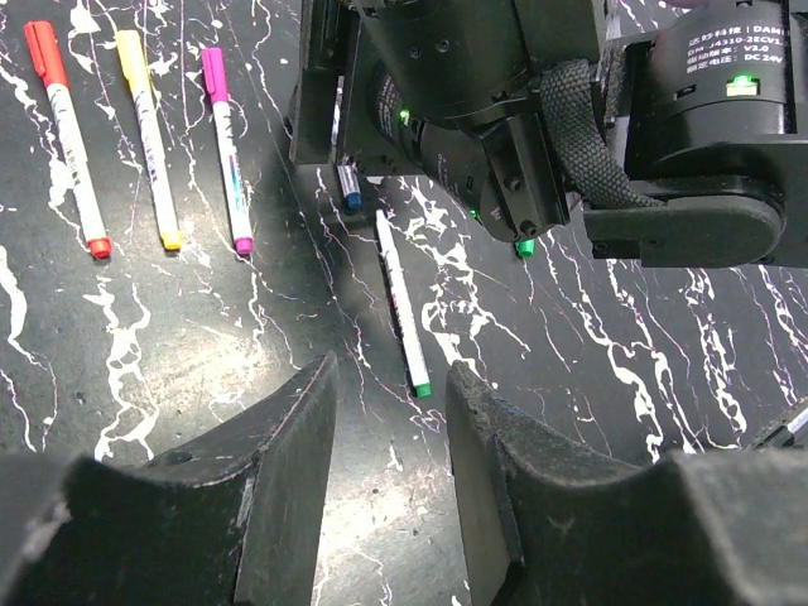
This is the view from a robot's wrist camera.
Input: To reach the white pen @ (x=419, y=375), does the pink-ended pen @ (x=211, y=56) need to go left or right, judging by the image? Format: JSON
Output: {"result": "right"}
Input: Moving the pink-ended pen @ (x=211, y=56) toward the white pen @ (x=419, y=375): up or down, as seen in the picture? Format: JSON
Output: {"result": "down"}
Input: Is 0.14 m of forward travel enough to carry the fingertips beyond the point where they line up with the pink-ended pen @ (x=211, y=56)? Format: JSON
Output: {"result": false}
